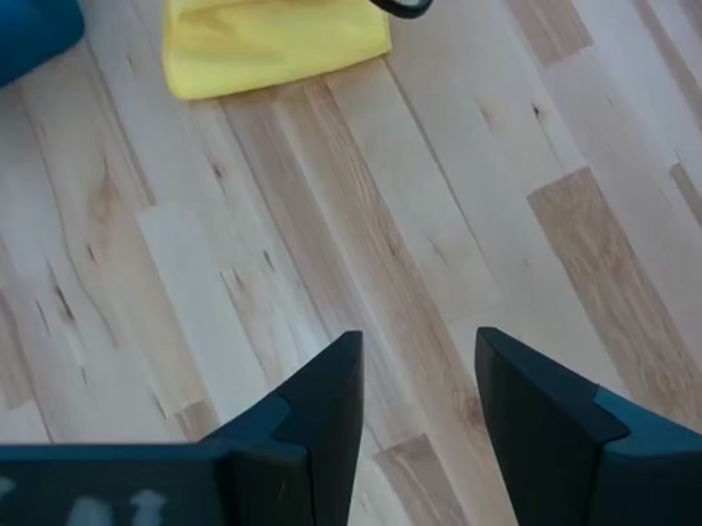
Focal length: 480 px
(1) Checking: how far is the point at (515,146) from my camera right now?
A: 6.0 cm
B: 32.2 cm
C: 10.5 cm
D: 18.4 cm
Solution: B
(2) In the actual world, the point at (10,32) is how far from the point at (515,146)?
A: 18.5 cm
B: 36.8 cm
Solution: B
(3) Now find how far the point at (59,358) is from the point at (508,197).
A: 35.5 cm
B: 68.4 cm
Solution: A
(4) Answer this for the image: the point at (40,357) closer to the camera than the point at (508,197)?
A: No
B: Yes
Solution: A
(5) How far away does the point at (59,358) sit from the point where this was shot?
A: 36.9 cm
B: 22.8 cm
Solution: A
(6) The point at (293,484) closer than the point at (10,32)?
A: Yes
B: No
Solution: A
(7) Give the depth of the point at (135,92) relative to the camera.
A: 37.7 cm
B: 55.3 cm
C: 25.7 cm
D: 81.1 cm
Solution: A
